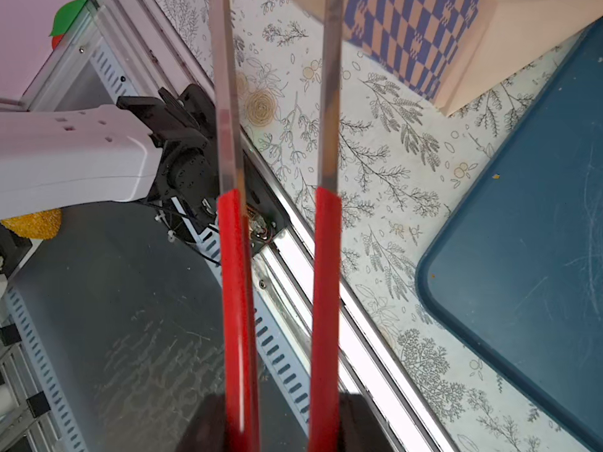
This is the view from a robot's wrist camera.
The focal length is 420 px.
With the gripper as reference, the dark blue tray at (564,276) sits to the right.
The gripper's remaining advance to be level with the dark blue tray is 21.3 cm.
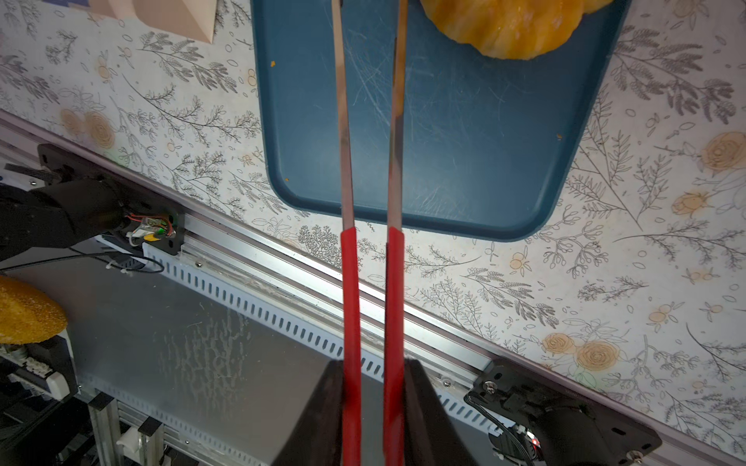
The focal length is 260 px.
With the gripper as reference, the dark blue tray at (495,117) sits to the right.
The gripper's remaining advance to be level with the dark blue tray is 17.1 cm.
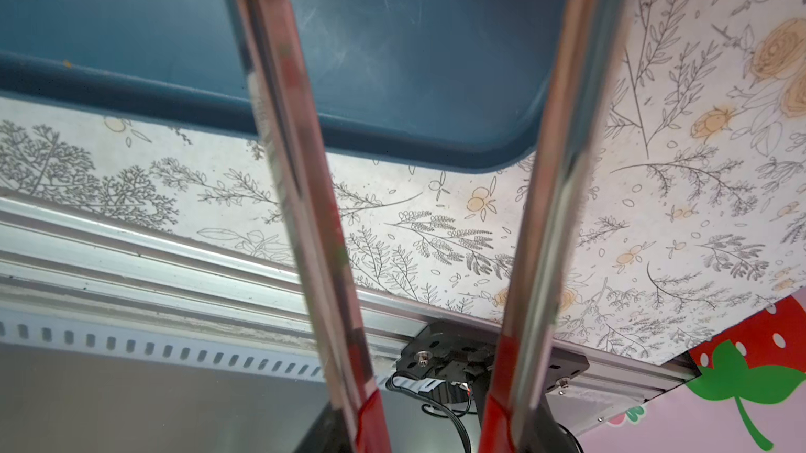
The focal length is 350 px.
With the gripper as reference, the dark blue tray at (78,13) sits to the left.
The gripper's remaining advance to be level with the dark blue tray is 7.1 cm.
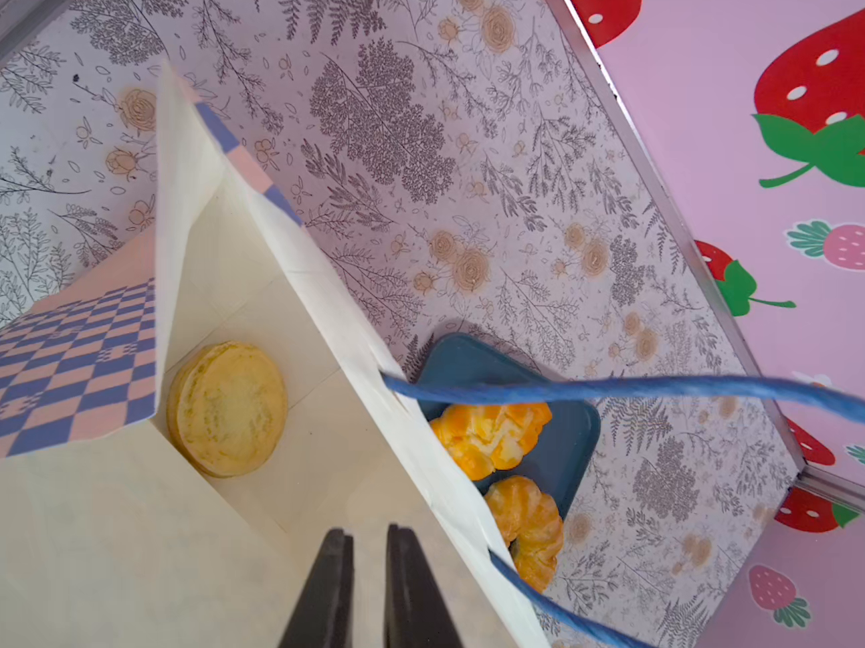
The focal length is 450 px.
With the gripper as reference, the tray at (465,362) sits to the right.
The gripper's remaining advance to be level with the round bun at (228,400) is 19.2 cm.
